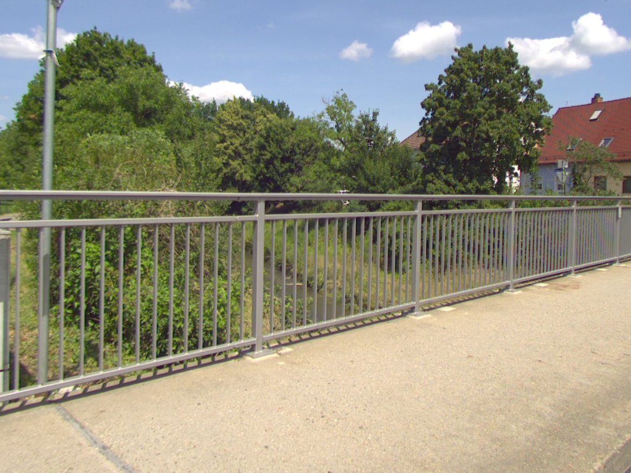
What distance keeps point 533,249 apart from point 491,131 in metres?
25.5

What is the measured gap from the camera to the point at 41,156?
29740mm

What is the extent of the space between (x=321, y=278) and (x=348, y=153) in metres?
15.7

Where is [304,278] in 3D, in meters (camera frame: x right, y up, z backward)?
(-0.80, -2.82, -37.81)

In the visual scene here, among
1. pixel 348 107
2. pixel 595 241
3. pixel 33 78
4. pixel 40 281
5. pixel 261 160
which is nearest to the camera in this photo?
pixel 40 281

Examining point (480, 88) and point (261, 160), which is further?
point (261, 160)

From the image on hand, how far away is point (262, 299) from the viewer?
23994mm

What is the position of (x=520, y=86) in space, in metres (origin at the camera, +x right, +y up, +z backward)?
(12.84, 9.04, -33.15)

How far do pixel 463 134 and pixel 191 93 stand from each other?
58.4 ft

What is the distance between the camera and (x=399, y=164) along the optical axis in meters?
42.8

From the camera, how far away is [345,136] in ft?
165

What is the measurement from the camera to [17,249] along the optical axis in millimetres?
3243

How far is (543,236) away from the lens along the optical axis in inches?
322

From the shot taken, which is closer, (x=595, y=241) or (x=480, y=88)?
(x=595, y=241)

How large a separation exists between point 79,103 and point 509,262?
3357 centimetres

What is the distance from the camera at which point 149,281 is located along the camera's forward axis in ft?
20.6

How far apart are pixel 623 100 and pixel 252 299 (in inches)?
1364

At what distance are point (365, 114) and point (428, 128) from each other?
14096 millimetres

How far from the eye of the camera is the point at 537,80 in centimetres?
3483

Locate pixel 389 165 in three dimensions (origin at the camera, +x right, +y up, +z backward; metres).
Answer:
(5.84, 5.42, -42.34)

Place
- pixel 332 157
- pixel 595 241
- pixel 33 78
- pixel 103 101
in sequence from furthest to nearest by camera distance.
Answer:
pixel 33 78 > pixel 332 157 > pixel 103 101 > pixel 595 241

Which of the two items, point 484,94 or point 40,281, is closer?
point 40,281

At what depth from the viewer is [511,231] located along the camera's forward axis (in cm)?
751
